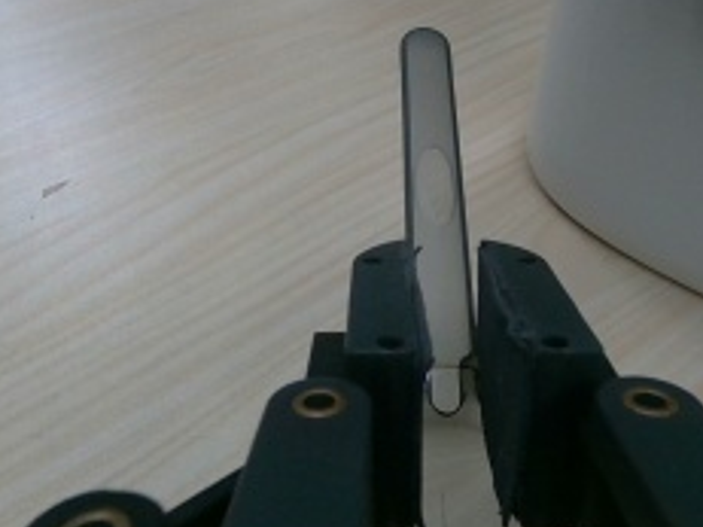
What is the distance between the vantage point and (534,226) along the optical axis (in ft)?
0.82

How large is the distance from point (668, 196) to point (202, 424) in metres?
0.16

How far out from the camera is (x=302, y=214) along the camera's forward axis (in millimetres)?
255

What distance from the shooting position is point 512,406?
0.265 ft

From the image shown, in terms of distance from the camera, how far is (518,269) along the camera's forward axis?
0.10 meters

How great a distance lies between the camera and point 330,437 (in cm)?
6.6

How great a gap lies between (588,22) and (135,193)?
6.88 inches

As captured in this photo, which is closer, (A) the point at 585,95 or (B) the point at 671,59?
(B) the point at 671,59

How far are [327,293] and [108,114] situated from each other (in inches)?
5.26

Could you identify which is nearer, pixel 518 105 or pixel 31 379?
pixel 31 379

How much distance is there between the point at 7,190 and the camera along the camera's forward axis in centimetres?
26.1

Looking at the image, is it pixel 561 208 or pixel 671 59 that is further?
pixel 561 208

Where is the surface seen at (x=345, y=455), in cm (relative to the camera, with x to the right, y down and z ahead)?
(0.0, 1.8, 6.3)

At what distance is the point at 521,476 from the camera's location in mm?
80

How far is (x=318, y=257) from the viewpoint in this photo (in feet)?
0.79

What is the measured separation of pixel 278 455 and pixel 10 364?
7.20 inches

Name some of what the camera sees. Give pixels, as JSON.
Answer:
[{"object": "thin flat grey strip", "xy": [439, 175]}]

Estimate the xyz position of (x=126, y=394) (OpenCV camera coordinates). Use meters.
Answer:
(-0.069, 0.040, 0.209)
